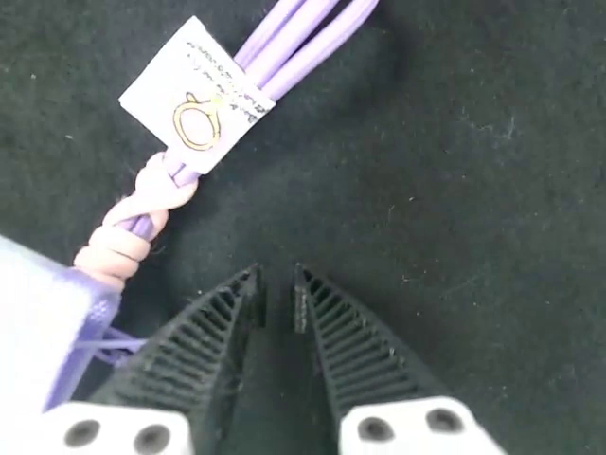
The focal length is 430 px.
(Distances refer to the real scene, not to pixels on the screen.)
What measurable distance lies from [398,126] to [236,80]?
61 millimetres

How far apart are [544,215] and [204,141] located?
0.12m

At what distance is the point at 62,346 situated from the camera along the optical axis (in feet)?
0.33

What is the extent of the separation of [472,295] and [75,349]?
0.12 m

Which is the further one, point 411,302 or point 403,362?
point 411,302

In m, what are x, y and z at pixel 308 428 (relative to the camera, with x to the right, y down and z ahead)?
(0.004, 0.069, 0.143)

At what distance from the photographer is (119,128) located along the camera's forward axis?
0.13 m

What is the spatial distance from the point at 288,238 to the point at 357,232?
0.077 feet

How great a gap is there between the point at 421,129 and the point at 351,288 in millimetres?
59

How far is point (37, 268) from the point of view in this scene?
10.0 cm

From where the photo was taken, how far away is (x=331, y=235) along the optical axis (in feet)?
0.47

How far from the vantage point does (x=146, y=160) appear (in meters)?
0.13

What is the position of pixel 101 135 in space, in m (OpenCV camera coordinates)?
(-0.059, -0.026, 0.131)

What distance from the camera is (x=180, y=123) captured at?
0.11 metres

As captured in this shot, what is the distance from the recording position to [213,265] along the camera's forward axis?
5.40 inches

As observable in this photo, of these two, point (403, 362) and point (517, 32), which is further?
point (517, 32)

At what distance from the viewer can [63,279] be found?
101mm

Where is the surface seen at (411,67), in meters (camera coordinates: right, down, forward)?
(0.039, -0.052, 0.146)

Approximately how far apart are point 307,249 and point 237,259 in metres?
0.02

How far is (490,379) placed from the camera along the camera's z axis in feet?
0.50
